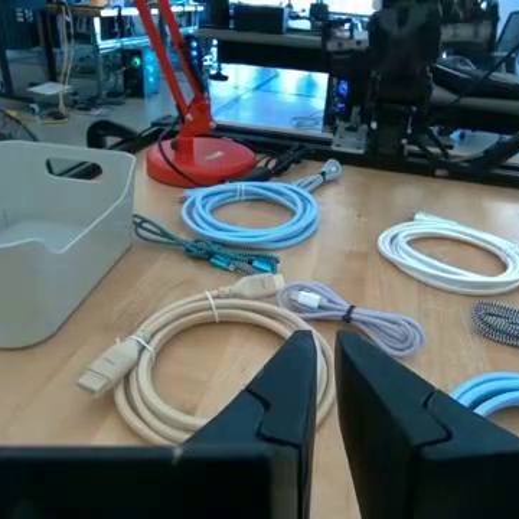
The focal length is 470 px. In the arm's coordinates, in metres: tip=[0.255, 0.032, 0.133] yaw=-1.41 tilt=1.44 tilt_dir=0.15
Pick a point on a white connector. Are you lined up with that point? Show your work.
White connector: at (113, 365)
Spot straight below the gripper: below the image
Offset right in the image ~ -0.099 m
Offset up in the image ~ 0.125 m
Image right, in the arm's axes = (cos(yaw), sin(yaw)) = (cos(-1.41), sin(-1.41)) = (0.160, -0.987)
Image up, in the arm's axes = (-sin(yaw), cos(yaw)) = (0.987, 0.160)
Move = offset right * image right + offset up * image up = -0.099 * (0.160, -0.987) + 0.125 * (0.987, 0.160) = (0.108, 0.118) m
Goal = tip + move = (0.255, 0.032) + (0.108, 0.118) = (0.363, 0.150) m
Length of the move = sqrt(0.108**2 + 0.118**2) = 0.160 m
Lined up (within 0.02 m)? 0.160 >= 0.02, so no
